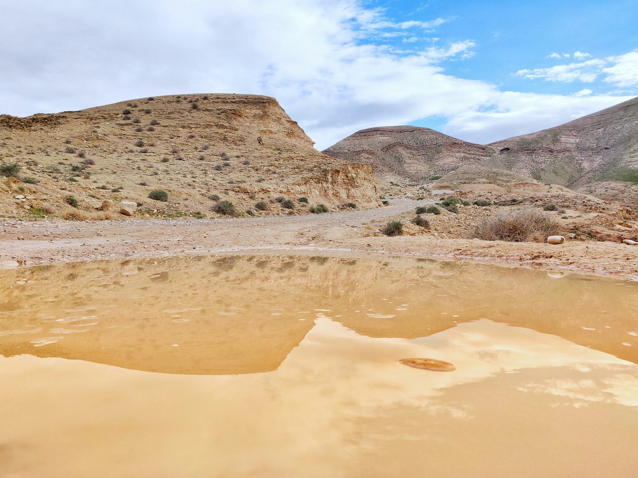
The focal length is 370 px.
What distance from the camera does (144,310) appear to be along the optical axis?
12.5 feet

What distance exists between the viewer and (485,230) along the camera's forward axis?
501 inches

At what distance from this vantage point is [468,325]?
3424 mm

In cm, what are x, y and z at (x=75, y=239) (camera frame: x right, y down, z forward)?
(-646, 1, 991)

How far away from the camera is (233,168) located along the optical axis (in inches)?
1083

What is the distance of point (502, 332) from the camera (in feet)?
10.6

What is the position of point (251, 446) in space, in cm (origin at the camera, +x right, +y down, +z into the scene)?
(-27, 84, 152)

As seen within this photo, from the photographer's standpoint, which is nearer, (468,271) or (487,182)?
(468,271)

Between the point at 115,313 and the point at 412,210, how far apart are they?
54.3ft

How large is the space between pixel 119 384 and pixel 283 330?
138cm

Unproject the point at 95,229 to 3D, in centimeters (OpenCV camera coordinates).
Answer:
(-698, -31, 1166)

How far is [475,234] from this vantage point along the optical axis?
1311 centimetres

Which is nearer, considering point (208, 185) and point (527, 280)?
point (527, 280)

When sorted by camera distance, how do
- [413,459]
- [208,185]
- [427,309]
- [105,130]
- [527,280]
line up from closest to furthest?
[413,459], [427,309], [527,280], [208,185], [105,130]

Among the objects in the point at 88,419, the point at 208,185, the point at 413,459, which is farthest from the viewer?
the point at 208,185

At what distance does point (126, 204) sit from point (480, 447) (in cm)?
1695

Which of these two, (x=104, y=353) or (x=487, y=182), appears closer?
(x=104, y=353)

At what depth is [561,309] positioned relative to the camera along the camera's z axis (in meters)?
4.11

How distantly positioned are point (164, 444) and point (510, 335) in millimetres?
2767

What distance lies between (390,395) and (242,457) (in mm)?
855

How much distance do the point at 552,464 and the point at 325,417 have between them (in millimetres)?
915

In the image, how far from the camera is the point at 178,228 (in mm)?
13180

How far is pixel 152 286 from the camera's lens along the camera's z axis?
203 inches
